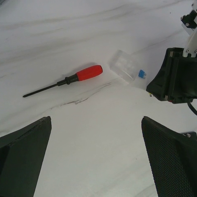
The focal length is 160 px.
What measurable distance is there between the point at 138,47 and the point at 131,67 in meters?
0.06

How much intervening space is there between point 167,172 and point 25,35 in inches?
13.68

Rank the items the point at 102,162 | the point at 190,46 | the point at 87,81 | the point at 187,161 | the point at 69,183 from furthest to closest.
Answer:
the point at 87,81 → the point at 102,162 → the point at 69,183 → the point at 190,46 → the point at 187,161

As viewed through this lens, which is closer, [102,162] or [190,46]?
[190,46]

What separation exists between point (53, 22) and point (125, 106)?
245 millimetres

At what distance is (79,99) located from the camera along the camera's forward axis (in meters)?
0.33

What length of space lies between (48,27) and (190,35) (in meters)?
0.28

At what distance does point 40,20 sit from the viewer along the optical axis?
0.34 meters

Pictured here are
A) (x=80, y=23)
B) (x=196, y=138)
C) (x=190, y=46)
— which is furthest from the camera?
(x=196, y=138)

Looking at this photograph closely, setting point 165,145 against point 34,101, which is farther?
point 34,101

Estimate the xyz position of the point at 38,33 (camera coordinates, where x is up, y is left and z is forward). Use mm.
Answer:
(138, 126, 335)

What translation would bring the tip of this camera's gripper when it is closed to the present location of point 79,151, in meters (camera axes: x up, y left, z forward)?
(-0.085, 0.028, 0.159)

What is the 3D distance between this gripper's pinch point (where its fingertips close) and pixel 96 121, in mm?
186

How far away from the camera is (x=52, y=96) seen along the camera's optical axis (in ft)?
1.04

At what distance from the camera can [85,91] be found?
0.34 metres

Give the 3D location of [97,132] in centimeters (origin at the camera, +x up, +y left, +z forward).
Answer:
(-7.0, 0.3, 32.8)

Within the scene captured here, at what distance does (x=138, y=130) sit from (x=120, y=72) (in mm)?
138

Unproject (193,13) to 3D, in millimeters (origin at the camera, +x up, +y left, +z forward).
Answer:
(136, -151, 256)

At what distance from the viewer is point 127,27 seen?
16.36 inches

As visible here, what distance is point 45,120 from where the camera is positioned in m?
0.14

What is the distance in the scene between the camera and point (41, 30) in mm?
338

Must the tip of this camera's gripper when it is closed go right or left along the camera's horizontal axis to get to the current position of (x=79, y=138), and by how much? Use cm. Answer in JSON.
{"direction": "left", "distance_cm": 2.9}

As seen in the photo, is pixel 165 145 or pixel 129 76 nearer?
pixel 165 145

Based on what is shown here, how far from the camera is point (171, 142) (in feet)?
0.27

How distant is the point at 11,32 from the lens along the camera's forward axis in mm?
317

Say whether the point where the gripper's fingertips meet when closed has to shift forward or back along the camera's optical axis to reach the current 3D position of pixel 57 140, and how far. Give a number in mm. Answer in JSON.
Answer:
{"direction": "forward", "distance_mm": 151}

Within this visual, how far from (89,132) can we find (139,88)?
159 mm
